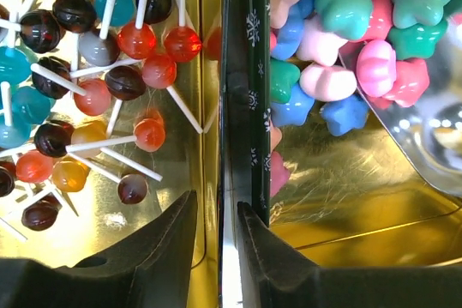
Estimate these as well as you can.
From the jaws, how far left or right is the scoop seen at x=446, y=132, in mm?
108mm to the right, approximately.
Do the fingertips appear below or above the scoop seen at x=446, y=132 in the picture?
In the picture, the fingertips are below the scoop seen at x=446, y=132.
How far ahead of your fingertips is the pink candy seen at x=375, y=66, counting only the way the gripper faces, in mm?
Roughly 40mm ahead of the tips.
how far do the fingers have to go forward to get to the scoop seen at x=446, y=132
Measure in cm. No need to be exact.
Estimated 3cm.
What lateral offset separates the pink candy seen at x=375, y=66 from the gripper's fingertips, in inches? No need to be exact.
Probably 3in to the right.
